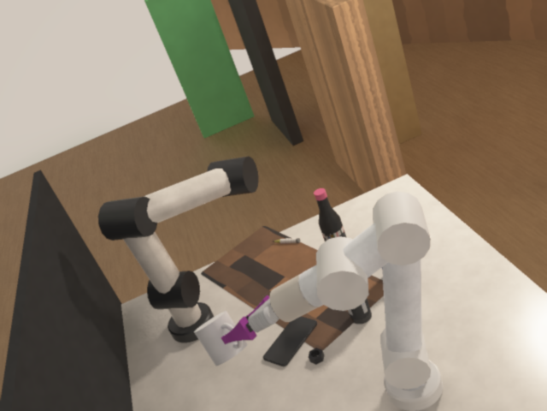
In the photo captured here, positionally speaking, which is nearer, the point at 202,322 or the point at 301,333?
the point at 301,333

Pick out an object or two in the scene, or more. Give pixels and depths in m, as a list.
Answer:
- nut [316,353]: 1.444 m

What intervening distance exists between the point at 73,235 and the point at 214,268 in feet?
1.401

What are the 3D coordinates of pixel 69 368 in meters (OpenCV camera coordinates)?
(-0.391, 0.312, 1.192)

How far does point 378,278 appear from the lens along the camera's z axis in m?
1.597

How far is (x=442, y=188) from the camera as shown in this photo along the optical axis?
133.52 inches

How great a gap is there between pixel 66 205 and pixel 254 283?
11.304 feet

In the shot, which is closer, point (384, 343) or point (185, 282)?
point (384, 343)

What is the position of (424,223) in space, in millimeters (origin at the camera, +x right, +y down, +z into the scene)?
(250, 29, 1030)

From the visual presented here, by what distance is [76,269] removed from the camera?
61.24 inches

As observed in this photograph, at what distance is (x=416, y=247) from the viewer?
3.376 ft

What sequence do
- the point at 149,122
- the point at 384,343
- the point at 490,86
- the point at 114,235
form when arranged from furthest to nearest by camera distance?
the point at 149,122 → the point at 490,86 → the point at 114,235 → the point at 384,343

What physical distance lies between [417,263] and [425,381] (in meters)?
0.273

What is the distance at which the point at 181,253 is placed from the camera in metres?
3.713

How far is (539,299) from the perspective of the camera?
137.2 cm

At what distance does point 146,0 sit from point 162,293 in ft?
11.121

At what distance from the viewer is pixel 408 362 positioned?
46.31 inches

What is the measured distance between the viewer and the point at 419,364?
117.7 centimetres
